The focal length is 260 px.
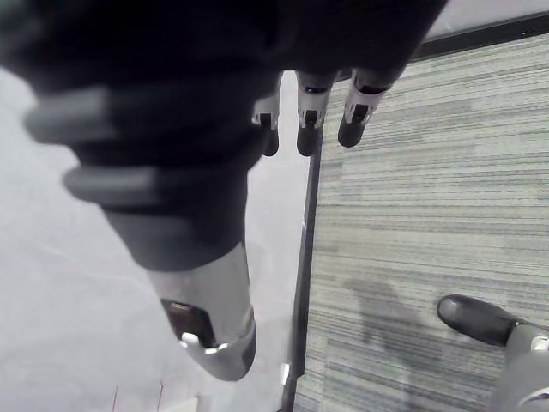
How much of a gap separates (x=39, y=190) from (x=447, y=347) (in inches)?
26.97

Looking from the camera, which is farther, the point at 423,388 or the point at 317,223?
the point at 317,223

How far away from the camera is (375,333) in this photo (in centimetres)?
58.1

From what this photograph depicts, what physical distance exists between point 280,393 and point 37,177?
607mm

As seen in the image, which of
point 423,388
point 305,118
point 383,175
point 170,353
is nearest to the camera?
point 305,118

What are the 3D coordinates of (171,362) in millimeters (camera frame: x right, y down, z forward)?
(-120, 189, 330)

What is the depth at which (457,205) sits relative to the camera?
0.572 meters

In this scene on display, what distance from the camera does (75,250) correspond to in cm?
24.0

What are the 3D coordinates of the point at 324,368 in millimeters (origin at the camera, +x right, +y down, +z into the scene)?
(137, 365, 612)

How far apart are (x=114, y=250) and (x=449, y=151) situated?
0.700 meters

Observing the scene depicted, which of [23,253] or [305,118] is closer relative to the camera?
[305,118]

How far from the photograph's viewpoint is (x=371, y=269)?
623mm

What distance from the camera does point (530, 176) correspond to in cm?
52.1

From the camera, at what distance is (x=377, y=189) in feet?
2.193

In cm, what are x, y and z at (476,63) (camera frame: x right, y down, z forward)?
(51.3, -36.8, 63.0)

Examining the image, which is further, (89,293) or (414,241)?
(414,241)

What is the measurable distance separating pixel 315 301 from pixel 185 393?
1.294 ft

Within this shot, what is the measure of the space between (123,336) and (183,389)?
13.0 centimetres

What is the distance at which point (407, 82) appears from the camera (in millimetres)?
707

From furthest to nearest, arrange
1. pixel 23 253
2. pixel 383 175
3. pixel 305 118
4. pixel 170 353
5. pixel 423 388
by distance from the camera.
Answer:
pixel 383 175, pixel 423 388, pixel 170 353, pixel 23 253, pixel 305 118

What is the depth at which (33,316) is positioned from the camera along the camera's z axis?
0.697 ft

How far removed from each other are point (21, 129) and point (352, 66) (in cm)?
26.2

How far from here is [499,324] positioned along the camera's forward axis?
47.3cm
